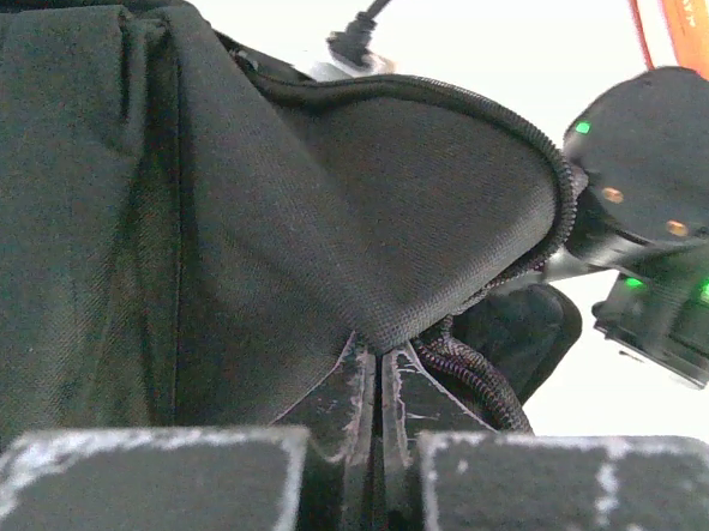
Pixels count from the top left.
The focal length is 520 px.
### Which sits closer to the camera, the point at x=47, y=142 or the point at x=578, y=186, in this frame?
Between the point at x=47, y=142 and the point at x=578, y=186, the lens is nearest to the point at x=578, y=186.

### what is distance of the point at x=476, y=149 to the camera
The distance from the camera to the point at x=476, y=149 comes out to 14.5 cm.

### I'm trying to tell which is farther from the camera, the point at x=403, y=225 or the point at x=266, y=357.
Of the point at x=403, y=225 and the point at x=266, y=357, the one with the larger depth is the point at x=266, y=357.

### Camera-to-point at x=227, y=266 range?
The camera is separated from the point at x=227, y=266 by 17.3 cm.

